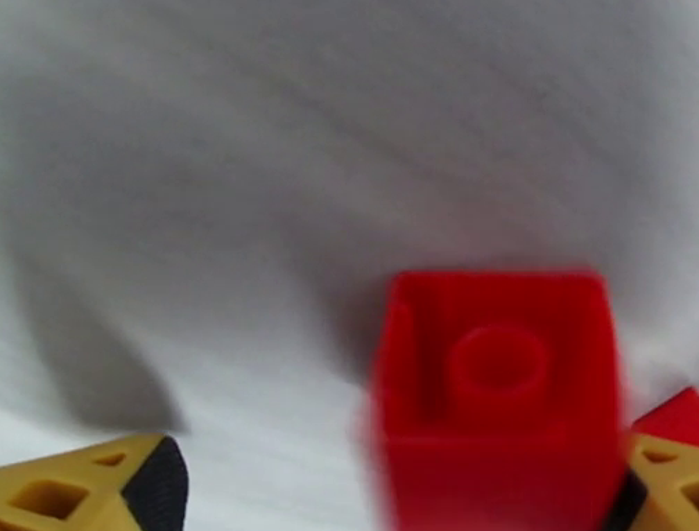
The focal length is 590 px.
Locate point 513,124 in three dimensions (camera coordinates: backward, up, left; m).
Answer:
(-0.077, 0.019, -0.023)

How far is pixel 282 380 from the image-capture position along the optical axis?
0.099 m

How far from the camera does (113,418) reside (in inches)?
3.95

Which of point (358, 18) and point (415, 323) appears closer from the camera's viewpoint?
point (358, 18)

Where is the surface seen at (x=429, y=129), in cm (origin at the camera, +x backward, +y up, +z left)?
(-7.6, 1.8, -1.1)

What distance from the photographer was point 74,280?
82mm

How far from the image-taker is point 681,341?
112 mm

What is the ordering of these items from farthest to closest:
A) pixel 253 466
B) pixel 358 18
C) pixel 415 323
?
1. pixel 253 466
2. pixel 415 323
3. pixel 358 18

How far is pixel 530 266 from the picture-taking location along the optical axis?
0.303 feet

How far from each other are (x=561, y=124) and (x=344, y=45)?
3.3cm

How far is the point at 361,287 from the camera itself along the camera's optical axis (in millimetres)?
89

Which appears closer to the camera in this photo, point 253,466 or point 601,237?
point 601,237

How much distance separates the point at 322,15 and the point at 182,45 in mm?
18

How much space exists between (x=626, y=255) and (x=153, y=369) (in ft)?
0.275

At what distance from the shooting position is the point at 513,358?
0.247ft

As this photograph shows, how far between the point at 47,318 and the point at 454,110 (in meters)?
0.071

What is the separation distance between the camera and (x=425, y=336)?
8.7 centimetres
